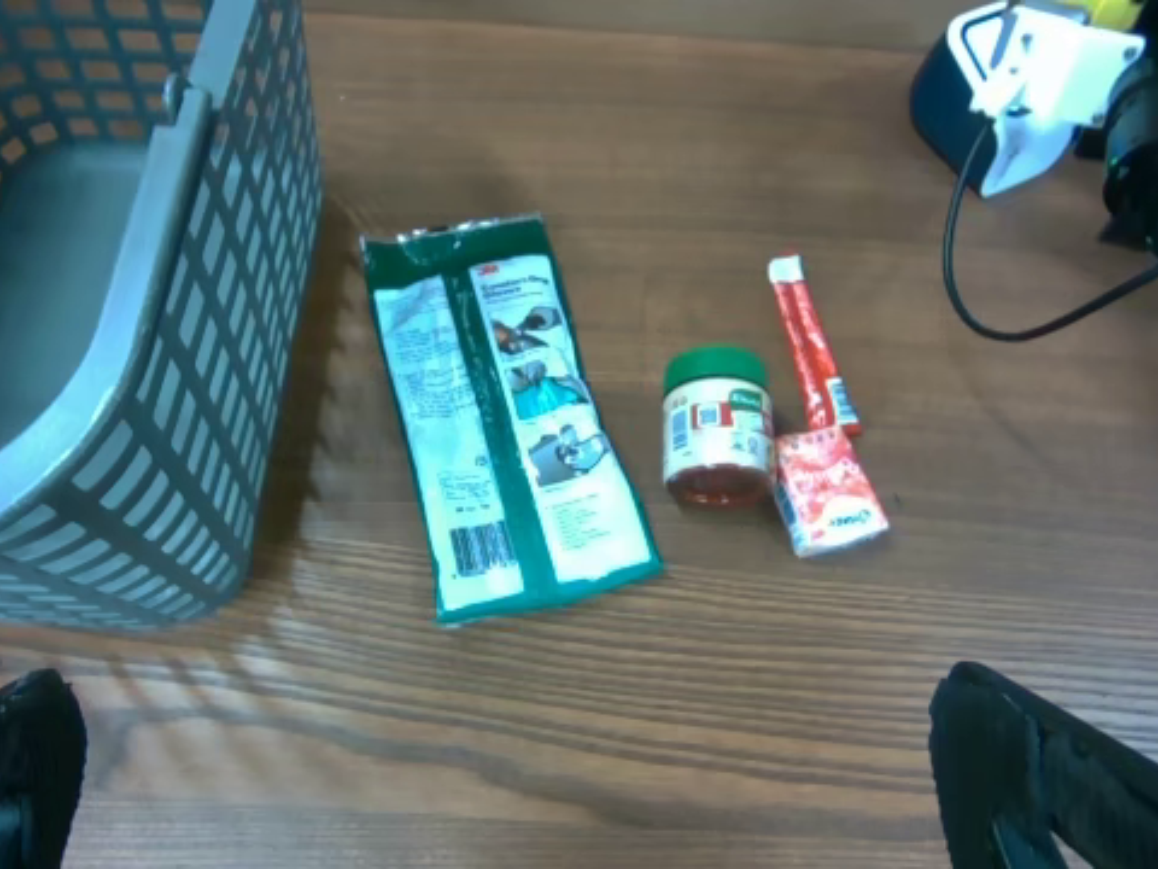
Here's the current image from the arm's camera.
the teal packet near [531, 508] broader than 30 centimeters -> No
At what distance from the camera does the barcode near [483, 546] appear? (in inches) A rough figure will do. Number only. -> 19
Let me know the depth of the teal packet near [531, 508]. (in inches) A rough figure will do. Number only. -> 19
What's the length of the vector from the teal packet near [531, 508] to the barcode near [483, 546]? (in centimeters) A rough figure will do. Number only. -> 4
